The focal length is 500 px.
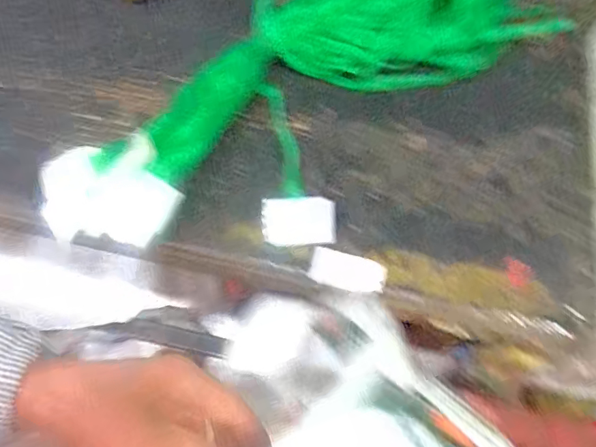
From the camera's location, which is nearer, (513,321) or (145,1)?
(513,321)

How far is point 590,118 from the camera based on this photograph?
0.526 metres

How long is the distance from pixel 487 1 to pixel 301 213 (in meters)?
0.336

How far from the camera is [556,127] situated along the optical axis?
1.725ft

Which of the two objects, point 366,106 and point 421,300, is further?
point 366,106

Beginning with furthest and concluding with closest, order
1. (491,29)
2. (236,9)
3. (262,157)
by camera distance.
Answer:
(236,9) → (491,29) → (262,157)

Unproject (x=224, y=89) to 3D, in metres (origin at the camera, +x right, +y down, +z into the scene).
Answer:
(-0.077, -0.140, 0.524)

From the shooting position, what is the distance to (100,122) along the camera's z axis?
539 millimetres

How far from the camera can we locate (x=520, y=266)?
1.530 ft

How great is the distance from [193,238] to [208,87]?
0.529 ft

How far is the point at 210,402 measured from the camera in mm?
297

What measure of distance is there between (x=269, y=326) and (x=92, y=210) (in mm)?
187

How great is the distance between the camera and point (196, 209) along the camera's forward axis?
491 millimetres

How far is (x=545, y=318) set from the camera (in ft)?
1.501

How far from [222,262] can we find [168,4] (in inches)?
14.08

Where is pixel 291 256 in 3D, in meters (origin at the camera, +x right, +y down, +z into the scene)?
(-0.006, 0.031, 0.472)

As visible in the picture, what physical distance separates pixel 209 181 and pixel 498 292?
0.966 feet

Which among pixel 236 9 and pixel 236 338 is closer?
pixel 236 338

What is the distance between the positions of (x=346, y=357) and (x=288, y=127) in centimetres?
24.2

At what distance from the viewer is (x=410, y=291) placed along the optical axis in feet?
1.521

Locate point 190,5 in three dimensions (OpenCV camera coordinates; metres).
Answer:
(-0.136, -0.276, 0.633)

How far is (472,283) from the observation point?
1.524ft

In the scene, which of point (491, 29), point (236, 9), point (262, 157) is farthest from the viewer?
point (236, 9)
